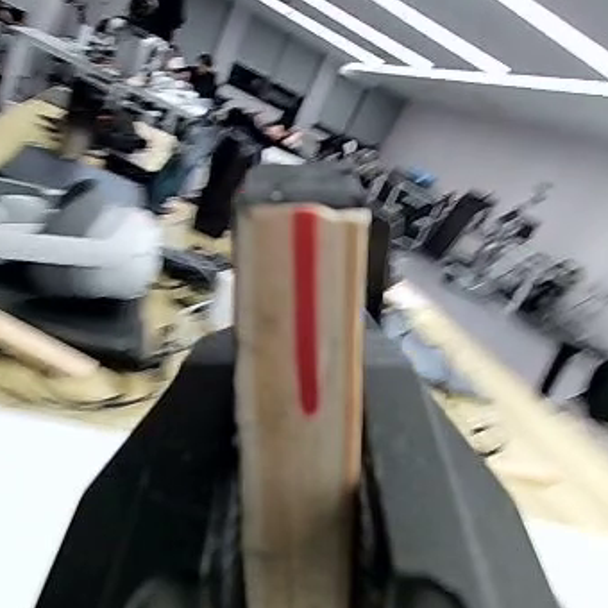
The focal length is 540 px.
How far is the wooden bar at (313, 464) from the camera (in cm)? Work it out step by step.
True size ≈ 1.3 cm
Edges: (238, 461), (360, 466)
Size in pixels = √((360 - 238)² + (466 - 461)²) = 122 px
Depth = focal length · true size / size in pixels = 540 · 1.3 / 122 = 5.8 cm
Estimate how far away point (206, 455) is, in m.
0.063
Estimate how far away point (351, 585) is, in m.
0.063
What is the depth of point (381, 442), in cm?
6.2
